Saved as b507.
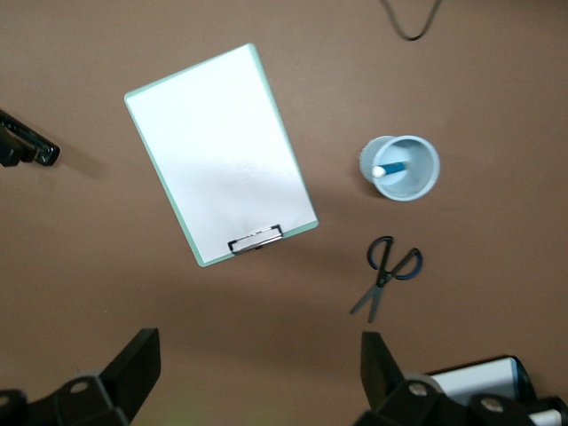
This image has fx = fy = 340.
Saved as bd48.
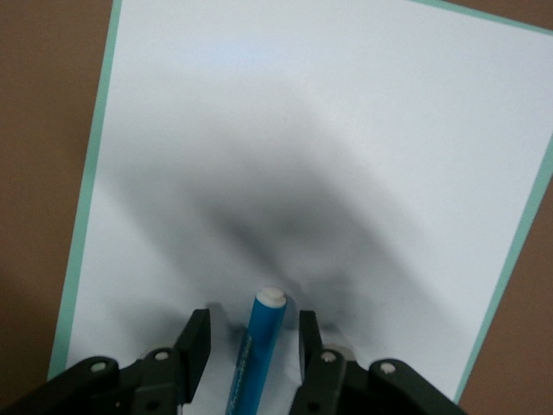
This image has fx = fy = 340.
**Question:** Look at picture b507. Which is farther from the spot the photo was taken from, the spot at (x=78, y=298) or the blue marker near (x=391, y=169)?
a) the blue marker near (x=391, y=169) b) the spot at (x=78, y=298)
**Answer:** b)

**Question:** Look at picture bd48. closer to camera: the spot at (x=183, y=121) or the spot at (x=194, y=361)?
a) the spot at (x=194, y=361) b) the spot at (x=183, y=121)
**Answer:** a)

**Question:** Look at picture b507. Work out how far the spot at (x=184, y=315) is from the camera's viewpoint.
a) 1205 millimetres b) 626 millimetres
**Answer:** b)

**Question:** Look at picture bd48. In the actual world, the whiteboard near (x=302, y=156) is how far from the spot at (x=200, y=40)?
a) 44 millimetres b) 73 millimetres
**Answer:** b)

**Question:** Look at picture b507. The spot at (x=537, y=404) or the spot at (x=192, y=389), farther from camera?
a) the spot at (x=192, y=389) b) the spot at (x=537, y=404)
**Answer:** a)

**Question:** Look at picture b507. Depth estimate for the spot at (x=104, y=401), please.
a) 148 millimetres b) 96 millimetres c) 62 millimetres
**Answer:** b)

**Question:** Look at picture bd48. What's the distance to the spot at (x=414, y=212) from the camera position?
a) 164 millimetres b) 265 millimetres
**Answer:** a)

